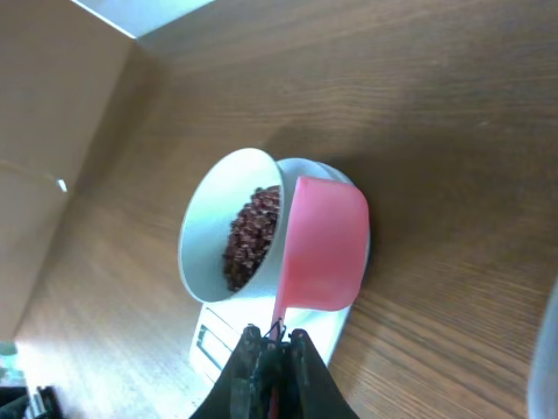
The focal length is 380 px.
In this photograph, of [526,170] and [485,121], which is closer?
[526,170]

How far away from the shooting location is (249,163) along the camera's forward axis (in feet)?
0.998

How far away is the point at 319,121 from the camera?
0.377 meters

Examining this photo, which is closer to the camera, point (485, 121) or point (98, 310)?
point (485, 121)

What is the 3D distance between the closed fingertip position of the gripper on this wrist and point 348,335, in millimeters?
200

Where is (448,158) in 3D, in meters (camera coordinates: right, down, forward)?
(0.121, -0.036, 0.268)

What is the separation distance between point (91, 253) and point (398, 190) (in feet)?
2.046

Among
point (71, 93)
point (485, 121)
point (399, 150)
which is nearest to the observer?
point (485, 121)

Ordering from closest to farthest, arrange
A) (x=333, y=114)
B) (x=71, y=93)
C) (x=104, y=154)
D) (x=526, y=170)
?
(x=526, y=170) → (x=333, y=114) → (x=104, y=154) → (x=71, y=93)

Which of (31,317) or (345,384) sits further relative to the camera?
(31,317)

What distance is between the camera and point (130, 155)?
723 millimetres

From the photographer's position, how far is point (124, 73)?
3.083ft

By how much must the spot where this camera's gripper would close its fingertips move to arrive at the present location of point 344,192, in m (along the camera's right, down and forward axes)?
(0.021, -0.040, 0.030)

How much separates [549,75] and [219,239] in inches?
10.65

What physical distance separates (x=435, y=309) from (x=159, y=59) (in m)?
0.744

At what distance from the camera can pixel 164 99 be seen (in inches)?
27.24

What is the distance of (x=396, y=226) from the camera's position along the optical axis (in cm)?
27.9

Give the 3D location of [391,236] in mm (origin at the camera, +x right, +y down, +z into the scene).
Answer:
(83, 20, 280)

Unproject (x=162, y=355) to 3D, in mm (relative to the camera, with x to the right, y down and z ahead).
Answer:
(-137, 171, 442)

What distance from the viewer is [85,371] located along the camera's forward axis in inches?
22.65

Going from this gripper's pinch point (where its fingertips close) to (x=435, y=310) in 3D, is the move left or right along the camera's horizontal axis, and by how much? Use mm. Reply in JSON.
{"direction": "right", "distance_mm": 100}

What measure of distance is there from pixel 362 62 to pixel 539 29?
14.8cm

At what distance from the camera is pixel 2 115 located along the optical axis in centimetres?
83.8

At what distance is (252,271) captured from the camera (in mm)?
294

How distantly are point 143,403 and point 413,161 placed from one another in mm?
400

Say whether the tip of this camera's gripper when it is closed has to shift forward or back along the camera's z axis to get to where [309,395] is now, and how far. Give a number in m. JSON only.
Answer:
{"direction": "back", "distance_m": 0.034}

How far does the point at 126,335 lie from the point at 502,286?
471 mm
